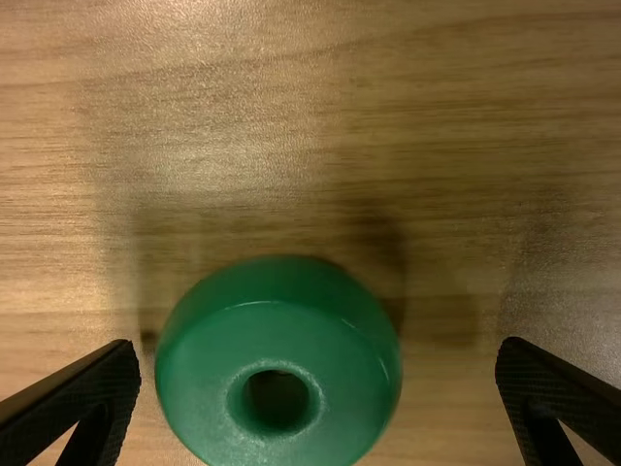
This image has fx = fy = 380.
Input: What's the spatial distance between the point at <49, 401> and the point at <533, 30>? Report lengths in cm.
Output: 11.1 cm.
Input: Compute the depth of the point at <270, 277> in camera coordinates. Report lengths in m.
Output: 0.080 m.
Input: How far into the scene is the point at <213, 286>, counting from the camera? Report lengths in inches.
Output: 3.3 in.
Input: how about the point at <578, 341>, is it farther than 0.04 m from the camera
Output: Yes.
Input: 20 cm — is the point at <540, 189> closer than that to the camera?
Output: Yes.
